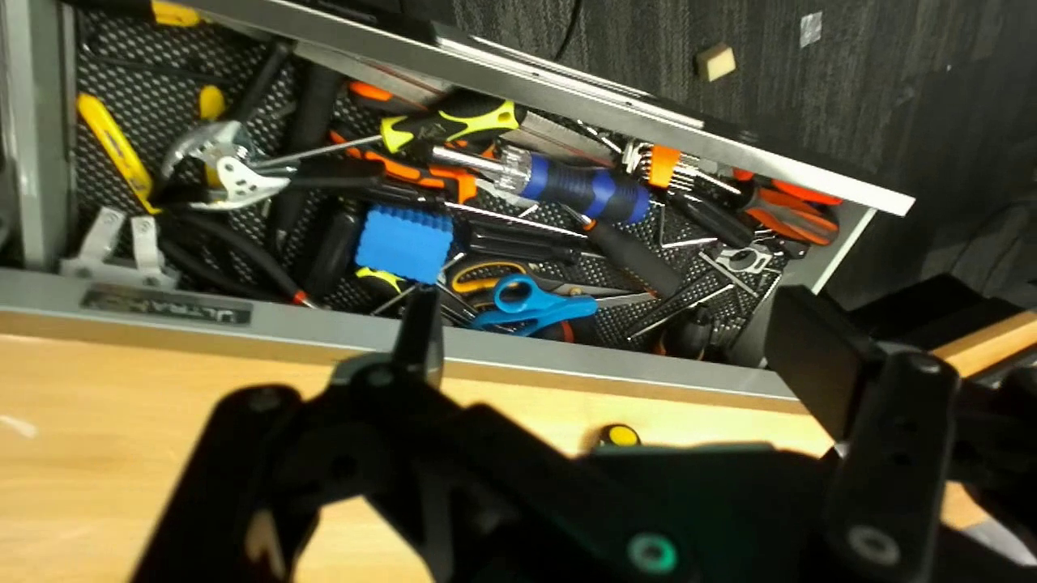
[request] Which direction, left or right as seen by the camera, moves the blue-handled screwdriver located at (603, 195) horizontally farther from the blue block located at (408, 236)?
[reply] Right.
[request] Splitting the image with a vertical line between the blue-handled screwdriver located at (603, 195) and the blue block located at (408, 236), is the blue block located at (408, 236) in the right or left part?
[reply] Left.
